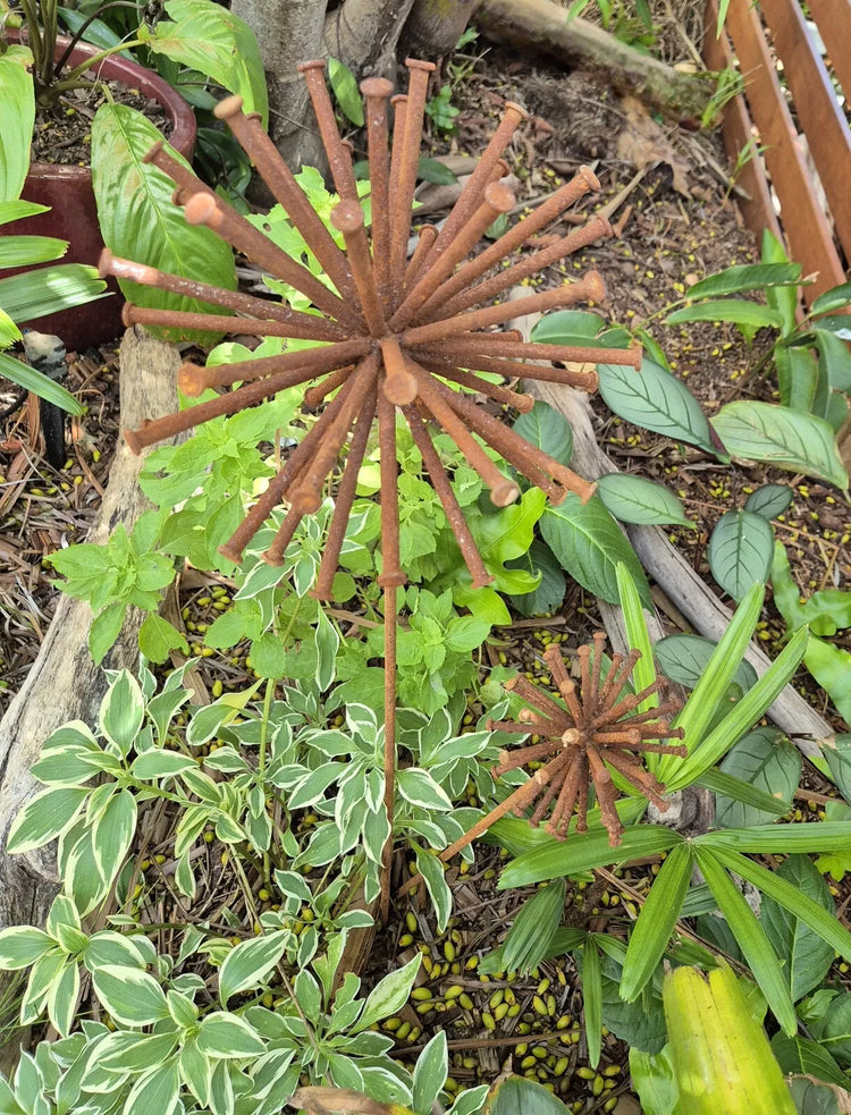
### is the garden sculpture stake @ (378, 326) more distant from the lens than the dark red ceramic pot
no

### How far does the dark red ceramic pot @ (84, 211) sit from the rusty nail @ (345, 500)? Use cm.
81.5

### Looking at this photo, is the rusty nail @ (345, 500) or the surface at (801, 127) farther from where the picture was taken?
surface at (801, 127)

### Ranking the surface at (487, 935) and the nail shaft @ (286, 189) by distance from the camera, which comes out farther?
surface at (487, 935)

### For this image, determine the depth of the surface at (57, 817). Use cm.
87.6

